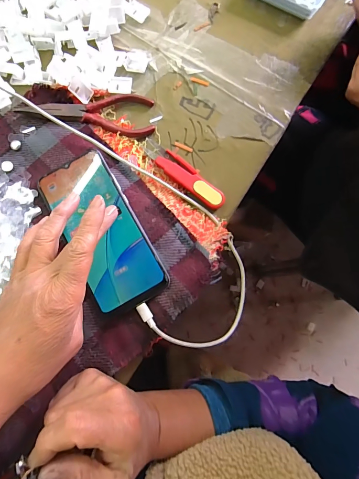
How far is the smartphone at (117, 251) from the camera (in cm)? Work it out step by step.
Edges: (65, 166), (140, 304)
True span across the view ≈ 15.6 cm
Span in pixels = √((140 - 65)² + (304 - 166)²) = 157 px
Focal length ≈ 310 px
Depth = focal length · true span / span in pixels = 310 · 15.6 / 157 = 30.8 cm
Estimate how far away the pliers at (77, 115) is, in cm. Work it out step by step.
Edges: (20, 104), (151, 134)
True span across the view ≈ 15.1 cm
Span in pixels = √((151 - 20)² + (134 - 104)²) = 134 px
Depth = focal length · true span / span in pixels = 310 · 15.1 / 134 = 34.9 cm
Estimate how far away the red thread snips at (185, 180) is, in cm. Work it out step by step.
Edges: (157, 155), (219, 208)
True span across the view ≈ 8.8 cm
Span in pixels = √((219 - 157)² + (208 - 155)²) = 82 px
Depth = focal length · true span / span in pixels = 310 · 8.8 / 82 = 33.3 cm
